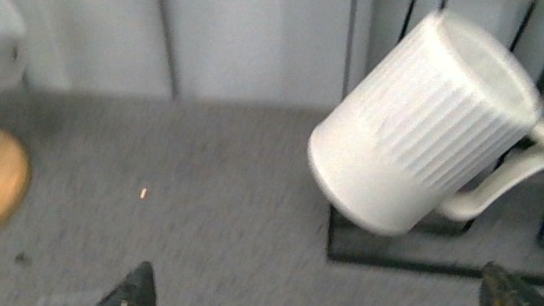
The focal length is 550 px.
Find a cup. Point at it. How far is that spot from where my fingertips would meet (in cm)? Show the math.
Where the fingertips would meet: at (307, 276), depth ≈ 10.0 cm
Cup: at (448, 101), depth ≈ 24.5 cm
Forward = object depth - fingertip depth = 24.5 - 10.0 = 14.5 cm
Right of the fingertips ≈ 7.5 cm
Down from the fingertips ≈ -4.6 cm
Distance = √(forward² + right² + down²) = √(14.5² + 7.5² + (-4.6)²) = 17.0 cm
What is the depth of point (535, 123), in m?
0.257
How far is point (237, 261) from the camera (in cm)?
36.1
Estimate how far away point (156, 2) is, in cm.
43.1
